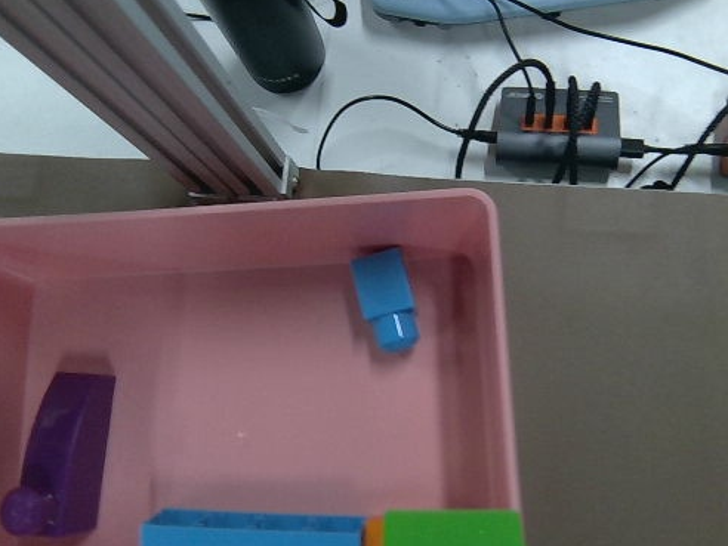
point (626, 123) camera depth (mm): 548
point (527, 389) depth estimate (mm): 414
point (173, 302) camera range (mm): 462
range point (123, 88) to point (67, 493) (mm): 244
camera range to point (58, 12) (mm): 252
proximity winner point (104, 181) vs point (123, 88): point (123, 88)
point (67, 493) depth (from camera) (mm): 410
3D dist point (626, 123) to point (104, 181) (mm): 405
